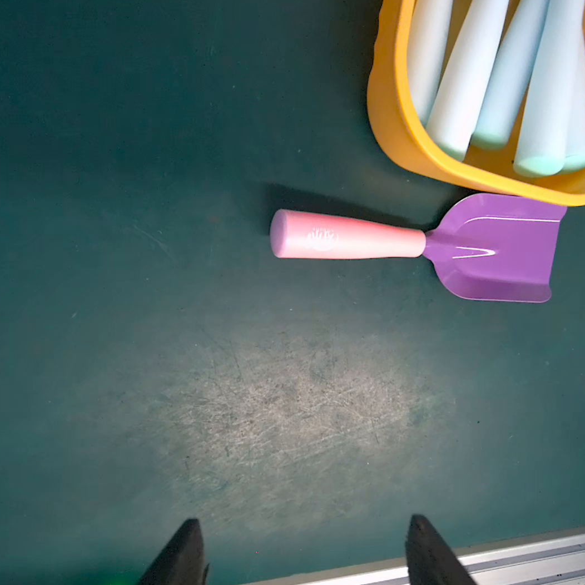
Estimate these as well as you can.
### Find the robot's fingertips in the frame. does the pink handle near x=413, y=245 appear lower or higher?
The pink handle near x=413, y=245 is higher in the frame.

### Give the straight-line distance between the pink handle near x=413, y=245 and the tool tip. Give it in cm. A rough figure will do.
That's about 18 cm.

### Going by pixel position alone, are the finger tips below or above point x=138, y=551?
The finger tips appear above point x=138, y=551 in the image.

